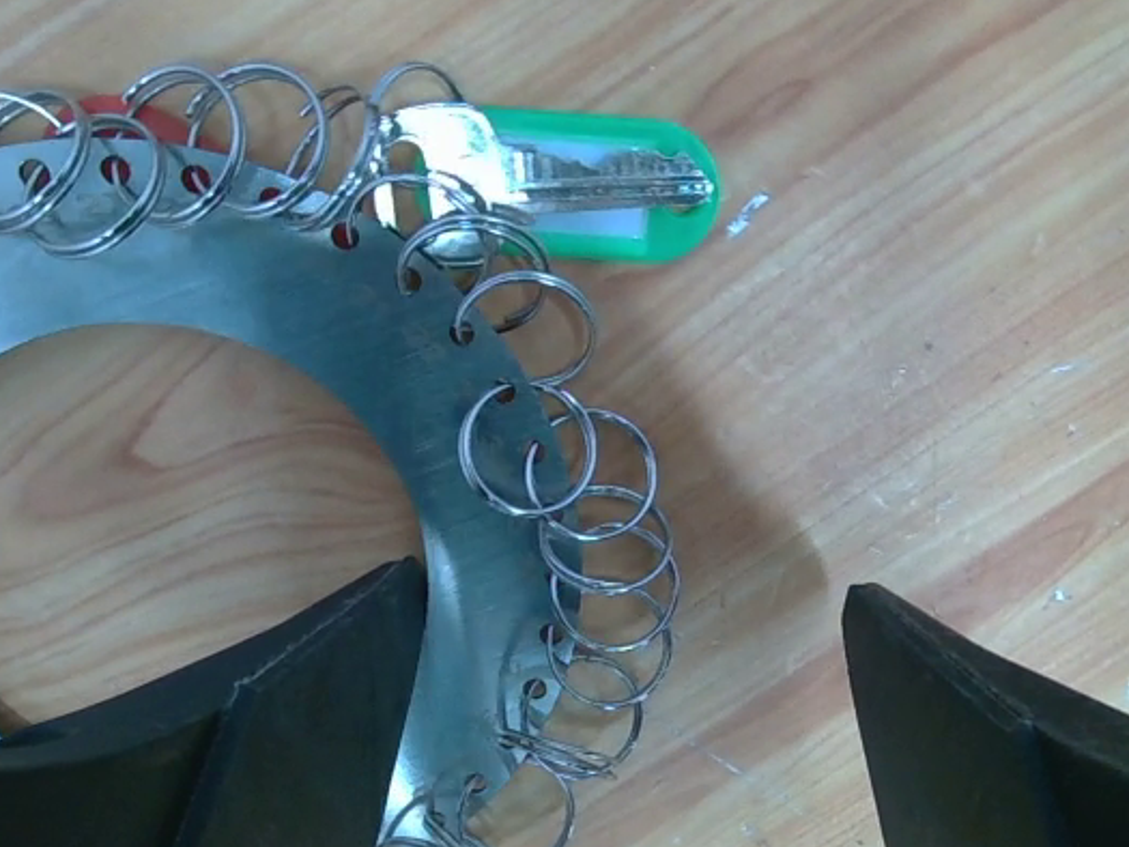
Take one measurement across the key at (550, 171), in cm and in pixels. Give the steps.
Physical size ≈ 2.0 cm
Edges: (545, 246), (555, 113)
Size in pixels = √((555 − 545)² + (246 − 113)²) = 133 px
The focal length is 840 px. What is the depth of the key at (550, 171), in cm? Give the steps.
Distance = focal length × physical size / size in pixels = 840 × 2.0 / 133 = 12.6 cm
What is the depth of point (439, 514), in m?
0.145
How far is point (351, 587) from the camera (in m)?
0.130
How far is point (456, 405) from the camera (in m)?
0.140
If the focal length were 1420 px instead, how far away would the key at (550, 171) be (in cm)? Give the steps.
Distance = focal length × physical size / size in pixels = 1420 × 2.0 / 133 = 21.4 cm
